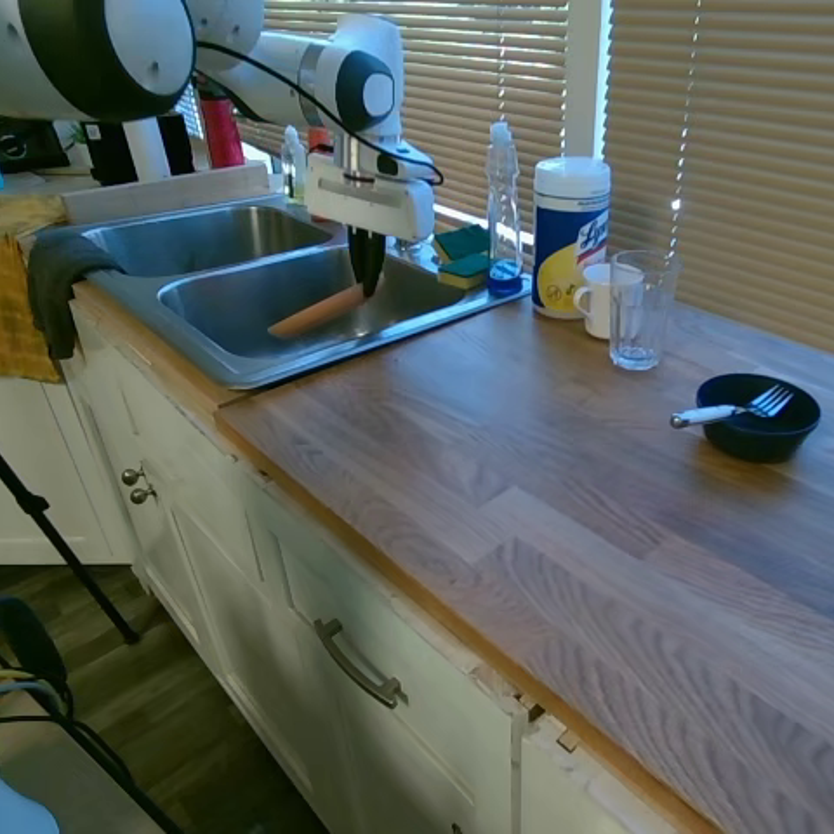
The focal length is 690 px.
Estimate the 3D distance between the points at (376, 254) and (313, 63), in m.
0.26
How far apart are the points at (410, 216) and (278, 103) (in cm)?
19.4
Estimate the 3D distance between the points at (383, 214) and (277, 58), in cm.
21.5
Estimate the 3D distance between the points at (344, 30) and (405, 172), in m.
0.16
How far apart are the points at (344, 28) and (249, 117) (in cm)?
15.1
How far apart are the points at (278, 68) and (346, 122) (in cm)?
8.8
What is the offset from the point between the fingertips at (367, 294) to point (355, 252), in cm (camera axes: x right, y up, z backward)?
-1.0, 5.3, 3.1
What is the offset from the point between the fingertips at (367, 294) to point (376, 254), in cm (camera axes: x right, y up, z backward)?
2.1, 4.8, 3.9
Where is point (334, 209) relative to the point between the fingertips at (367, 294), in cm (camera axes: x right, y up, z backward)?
-3.5, 10.8, 4.9
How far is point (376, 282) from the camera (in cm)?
98.2
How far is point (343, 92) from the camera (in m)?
0.74
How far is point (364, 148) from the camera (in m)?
0.85
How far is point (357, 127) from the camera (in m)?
0.78
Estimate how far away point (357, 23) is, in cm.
79.0
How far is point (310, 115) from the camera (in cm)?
77.1
